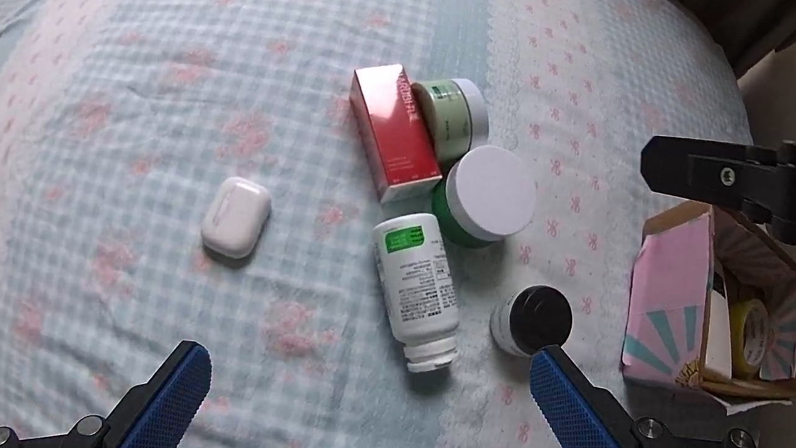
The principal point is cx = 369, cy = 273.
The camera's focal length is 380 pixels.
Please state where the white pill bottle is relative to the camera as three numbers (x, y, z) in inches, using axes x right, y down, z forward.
(1.2, 1.3, 10.4)
